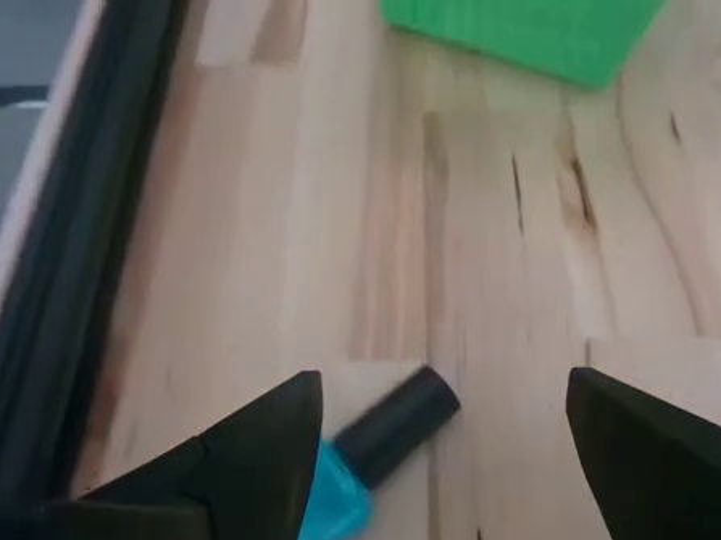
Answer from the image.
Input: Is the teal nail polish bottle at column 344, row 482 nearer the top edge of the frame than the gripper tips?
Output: No
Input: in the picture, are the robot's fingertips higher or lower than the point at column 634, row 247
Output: Lower
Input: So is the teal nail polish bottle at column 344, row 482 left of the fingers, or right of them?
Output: Left
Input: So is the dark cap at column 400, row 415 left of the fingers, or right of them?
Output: Left
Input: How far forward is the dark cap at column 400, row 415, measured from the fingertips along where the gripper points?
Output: 2.0 cm
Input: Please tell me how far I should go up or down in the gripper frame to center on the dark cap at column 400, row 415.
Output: 2.0 cm down
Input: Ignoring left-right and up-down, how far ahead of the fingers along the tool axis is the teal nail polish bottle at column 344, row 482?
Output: 0.6 cm
